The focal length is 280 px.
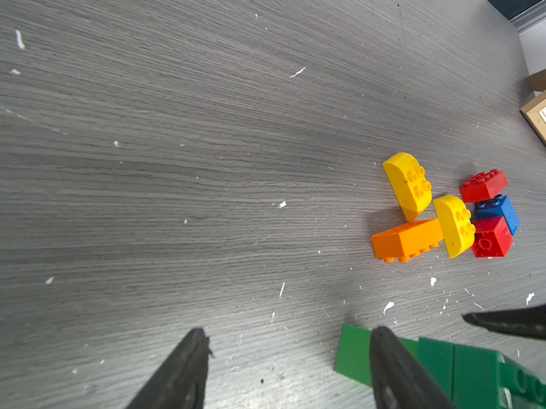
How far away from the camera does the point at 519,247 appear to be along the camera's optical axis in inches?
16.36

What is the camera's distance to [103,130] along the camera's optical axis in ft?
0.541

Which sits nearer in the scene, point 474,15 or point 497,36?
point 474,15

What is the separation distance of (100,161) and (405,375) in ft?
0.556

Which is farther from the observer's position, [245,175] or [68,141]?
[245,175]

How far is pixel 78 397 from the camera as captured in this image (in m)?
0.143

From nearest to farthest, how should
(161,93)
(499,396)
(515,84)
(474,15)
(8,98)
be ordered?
(499,396)
(8,98)
(161,93)
(474,15)
(515,84)

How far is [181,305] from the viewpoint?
171 millimetres

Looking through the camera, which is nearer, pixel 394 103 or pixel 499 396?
pixel 499 396

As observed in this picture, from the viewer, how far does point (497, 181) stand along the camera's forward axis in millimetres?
347

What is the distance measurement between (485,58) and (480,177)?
292 mm

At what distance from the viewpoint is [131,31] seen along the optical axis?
0.182 m

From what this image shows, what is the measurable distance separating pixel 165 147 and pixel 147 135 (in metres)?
0.012

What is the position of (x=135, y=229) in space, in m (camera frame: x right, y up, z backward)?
(-0.077, -0.013, -0.166)

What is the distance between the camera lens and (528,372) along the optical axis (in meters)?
0.125

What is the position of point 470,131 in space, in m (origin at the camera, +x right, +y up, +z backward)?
(0.292, 0.101, -0.403)

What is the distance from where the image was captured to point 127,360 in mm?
154

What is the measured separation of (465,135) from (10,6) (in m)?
0.482

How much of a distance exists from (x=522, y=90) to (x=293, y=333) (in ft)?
2.326

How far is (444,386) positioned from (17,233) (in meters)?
0.209

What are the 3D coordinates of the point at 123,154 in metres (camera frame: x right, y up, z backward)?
(-0.087, 0.028, -0.168)

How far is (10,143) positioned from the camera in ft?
0.473

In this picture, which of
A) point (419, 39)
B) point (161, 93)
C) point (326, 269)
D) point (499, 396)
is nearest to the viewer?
point (499, 396)
